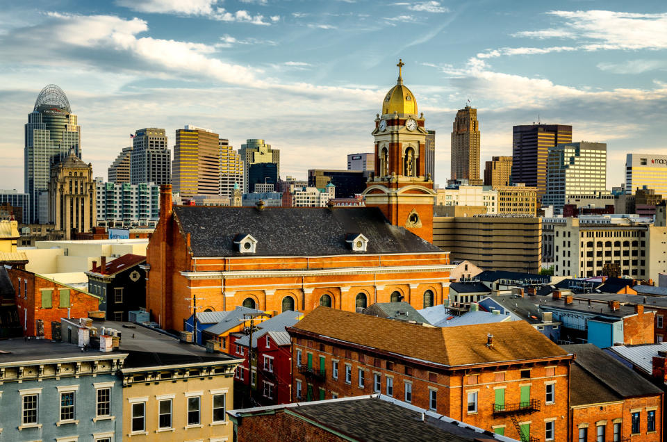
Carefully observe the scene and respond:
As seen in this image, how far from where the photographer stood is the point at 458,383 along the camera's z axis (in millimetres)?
43469

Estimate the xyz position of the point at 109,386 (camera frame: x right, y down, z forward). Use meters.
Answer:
(-11.04, 8.16, 38.88)

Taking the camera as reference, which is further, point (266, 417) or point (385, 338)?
point (385, 338)

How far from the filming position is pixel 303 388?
55.5 meters

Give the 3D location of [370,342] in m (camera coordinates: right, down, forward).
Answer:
(2.34, 7.62, 49.59)

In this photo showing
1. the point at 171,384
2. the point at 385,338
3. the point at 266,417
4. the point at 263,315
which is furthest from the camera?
the point at 263,315

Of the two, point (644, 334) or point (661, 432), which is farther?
point (644, 334)

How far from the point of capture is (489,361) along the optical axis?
44.6m

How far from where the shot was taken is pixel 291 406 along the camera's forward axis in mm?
33156

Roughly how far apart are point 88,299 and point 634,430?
3847 centimetres

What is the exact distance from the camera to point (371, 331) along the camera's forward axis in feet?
168

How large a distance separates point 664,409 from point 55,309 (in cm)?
4235

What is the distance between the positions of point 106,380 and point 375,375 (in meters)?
17.0

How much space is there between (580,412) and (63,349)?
31.0m

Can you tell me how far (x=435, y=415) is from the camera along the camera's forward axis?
111ft

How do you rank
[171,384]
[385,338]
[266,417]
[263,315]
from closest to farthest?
[266,417] < [171,384] < [385,338] < [263,315]

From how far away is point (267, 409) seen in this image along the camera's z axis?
33312 millimetres

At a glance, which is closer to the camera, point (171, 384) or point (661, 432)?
point (171, 384)

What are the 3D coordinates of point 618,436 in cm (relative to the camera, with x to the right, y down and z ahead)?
(1852, 1400, 5138)

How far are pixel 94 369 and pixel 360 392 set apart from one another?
17.9 m

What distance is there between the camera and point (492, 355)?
1786 inches

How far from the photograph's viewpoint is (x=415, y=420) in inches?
1260

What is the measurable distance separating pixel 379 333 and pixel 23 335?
86.9 feet
